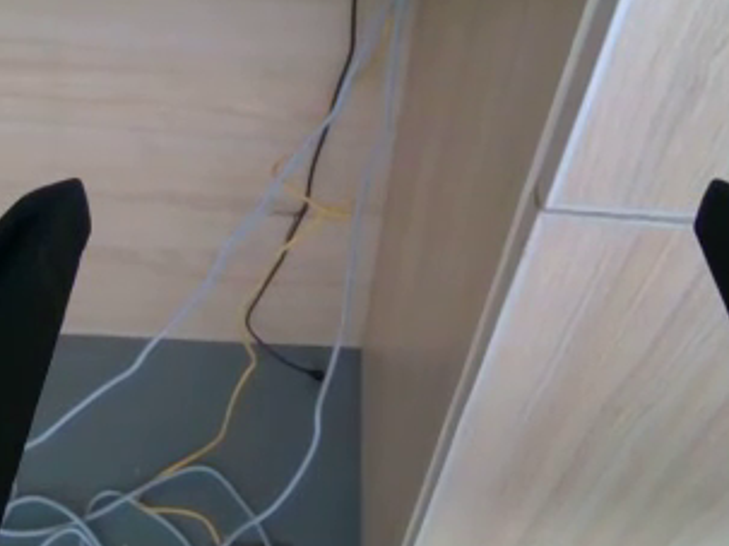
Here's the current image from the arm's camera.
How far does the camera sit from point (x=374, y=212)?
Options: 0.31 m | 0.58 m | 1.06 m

1.06 m

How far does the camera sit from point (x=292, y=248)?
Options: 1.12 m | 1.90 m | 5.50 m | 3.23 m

1.12 m

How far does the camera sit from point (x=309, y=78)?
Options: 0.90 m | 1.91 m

0.90 m

